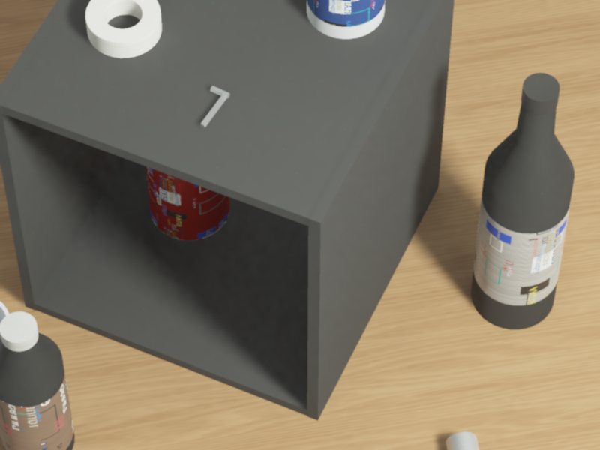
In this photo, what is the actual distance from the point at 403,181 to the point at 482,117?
0.766ft

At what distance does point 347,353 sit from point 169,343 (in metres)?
0.16

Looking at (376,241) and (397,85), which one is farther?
(376,241)

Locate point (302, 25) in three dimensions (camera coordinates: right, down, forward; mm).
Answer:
(2, -164, 1891)

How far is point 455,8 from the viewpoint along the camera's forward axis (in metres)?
2.29

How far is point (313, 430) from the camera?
2013mm

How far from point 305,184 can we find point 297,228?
330mm

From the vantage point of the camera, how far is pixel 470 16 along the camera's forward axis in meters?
2.29

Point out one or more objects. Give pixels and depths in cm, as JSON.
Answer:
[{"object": "bottle", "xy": [32, 388], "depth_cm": 188.4}]

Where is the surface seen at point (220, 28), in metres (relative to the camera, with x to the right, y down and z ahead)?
(-0.065, -0.162, 1.889)

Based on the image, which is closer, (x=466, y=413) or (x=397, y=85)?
(x=397, y=85)

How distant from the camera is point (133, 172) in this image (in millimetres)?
2163

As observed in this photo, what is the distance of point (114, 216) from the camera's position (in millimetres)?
2133

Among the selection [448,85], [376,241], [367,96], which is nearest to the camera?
[367,96]

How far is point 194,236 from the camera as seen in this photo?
2108mm

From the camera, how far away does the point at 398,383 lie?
2041 mm

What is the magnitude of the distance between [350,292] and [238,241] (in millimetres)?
189

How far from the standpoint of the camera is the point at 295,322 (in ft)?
6.78
